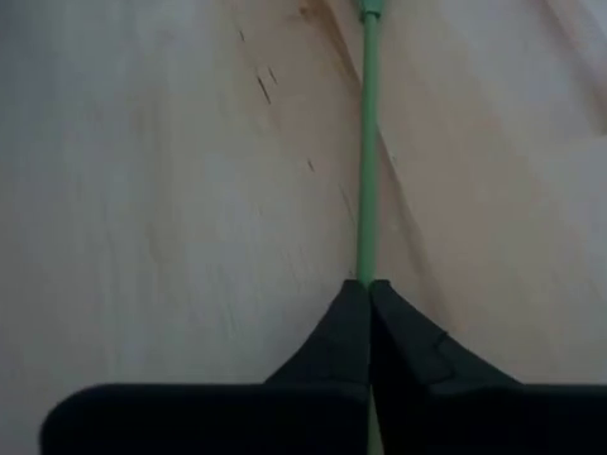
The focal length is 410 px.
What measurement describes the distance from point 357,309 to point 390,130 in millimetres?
52

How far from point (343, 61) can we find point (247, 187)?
47mm

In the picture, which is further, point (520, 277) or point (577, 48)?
point (577, 48)

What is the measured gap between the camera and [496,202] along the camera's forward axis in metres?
0.10

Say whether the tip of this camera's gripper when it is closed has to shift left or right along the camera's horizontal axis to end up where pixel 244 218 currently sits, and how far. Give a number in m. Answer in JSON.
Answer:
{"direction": "left", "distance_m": 0.032}

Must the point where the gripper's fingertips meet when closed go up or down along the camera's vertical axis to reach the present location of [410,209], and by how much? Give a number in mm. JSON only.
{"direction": "up", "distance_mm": 24}

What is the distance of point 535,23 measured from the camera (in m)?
0.12

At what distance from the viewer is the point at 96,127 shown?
0.12 metres

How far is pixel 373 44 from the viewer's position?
12.0 cm

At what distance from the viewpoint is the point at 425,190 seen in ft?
0.34

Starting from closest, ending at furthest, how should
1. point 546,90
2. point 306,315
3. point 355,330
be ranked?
point 355,330, point 306,315, point 546,90

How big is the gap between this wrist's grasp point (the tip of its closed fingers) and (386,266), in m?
0.01

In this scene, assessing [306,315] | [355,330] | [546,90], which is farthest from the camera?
[546,90]

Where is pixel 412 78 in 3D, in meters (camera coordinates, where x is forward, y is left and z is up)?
(0.116, -0.032, 0.043)

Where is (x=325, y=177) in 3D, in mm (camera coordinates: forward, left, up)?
(107, -6, 13)

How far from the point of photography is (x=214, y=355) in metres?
0.09

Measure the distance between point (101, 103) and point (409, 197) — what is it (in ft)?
0.29

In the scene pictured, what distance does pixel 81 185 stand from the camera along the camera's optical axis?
110 millimetres

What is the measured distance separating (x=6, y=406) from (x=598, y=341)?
0.14 m

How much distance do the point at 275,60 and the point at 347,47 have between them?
22mm

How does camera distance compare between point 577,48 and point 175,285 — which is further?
point 577,48

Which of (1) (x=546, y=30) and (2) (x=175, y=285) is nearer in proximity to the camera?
(2) (x=175, y=285)

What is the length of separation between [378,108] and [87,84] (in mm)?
83

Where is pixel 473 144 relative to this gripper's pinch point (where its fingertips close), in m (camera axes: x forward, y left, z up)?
(0.002, -0.029, 0.042)

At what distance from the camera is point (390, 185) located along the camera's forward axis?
106mm

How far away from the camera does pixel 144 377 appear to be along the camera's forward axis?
0.307ft

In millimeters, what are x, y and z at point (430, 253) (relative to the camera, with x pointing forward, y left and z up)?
(99, -31, -6)
